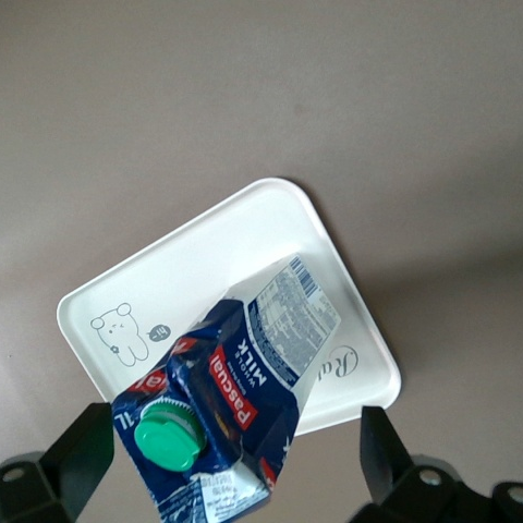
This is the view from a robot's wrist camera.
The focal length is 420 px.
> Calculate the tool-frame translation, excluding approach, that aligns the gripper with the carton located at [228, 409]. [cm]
left by 1 and down by 2
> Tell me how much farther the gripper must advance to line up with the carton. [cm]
5
